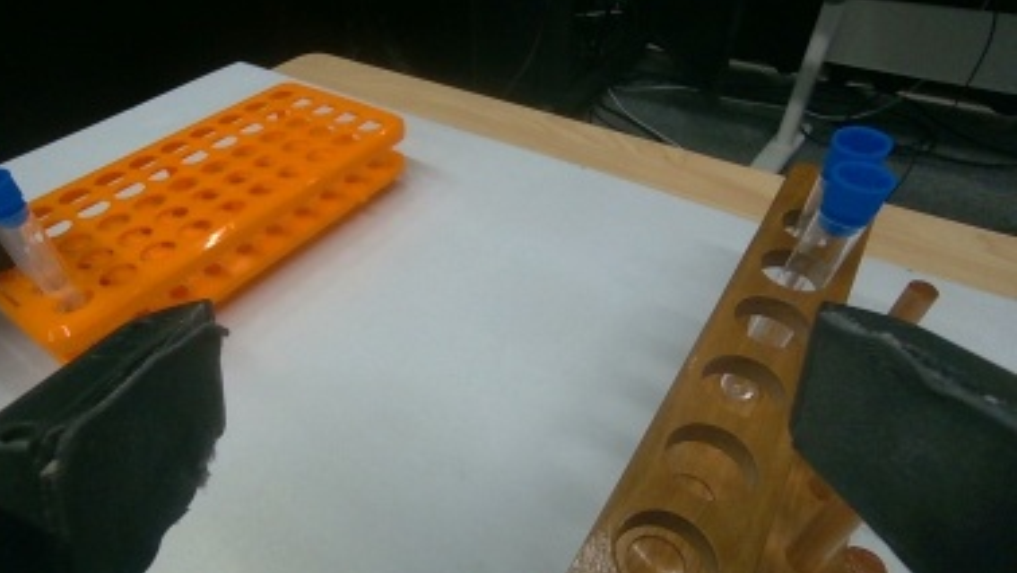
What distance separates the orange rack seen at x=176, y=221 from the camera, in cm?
31.6 centimeters
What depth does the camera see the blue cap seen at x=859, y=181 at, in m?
0.175 meters
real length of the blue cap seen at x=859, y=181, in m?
0.020 meters
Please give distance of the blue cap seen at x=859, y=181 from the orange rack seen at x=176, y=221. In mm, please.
305 millimeters
